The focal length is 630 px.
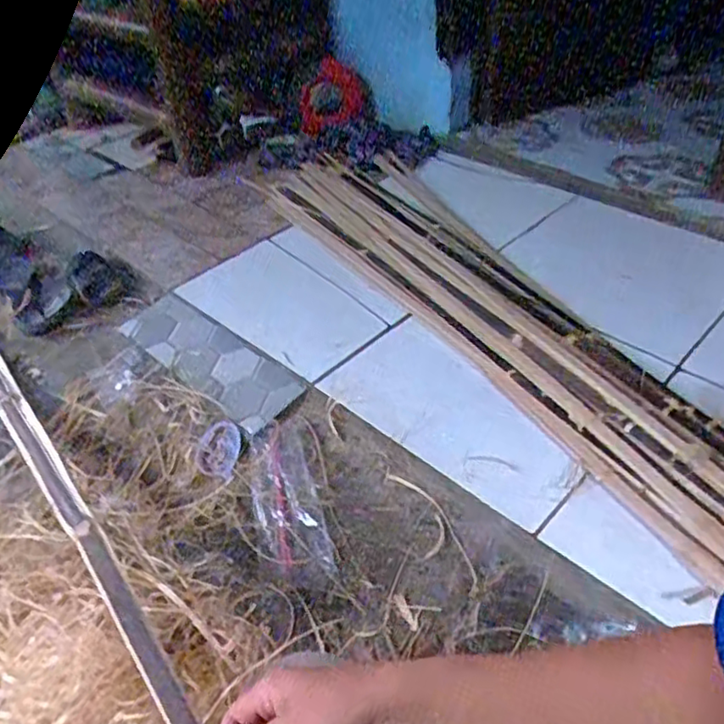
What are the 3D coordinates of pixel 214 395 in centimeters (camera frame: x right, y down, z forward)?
(-23.1, 5.2, 98.3)

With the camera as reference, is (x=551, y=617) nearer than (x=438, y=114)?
Yes

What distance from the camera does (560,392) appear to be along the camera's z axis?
878mm

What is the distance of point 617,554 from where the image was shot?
73.4 centimetres

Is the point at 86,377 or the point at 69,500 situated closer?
the point at 69,500

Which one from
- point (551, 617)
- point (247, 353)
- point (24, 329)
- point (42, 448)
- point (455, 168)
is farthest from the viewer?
point (455, 168)

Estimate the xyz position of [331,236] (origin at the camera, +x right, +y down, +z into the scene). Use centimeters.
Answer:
(-5.9, -24.8, 123.5)

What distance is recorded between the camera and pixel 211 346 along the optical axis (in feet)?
3.46

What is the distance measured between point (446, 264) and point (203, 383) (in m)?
0.48

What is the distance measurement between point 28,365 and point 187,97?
77.1 centimetres

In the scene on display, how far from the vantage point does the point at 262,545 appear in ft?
2.67

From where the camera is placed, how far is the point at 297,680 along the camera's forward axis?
0.46m

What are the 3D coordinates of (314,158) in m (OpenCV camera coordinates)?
(-0.112, -0.487, 1.501)

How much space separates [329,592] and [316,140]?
1082mm

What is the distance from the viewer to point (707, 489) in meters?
0.73

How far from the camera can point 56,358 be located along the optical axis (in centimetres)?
109.8

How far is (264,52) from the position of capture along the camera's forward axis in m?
1.40

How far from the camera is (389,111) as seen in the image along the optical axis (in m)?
1.50

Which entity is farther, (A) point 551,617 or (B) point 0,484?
(B) point 0,484

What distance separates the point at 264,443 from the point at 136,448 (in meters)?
0.20

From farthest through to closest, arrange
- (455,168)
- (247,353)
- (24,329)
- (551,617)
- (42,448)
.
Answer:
(455,168), (24,329), (247,353), (42,448), (551,617)

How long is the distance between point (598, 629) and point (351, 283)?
26.52 inches

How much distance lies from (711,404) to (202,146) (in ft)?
4.07
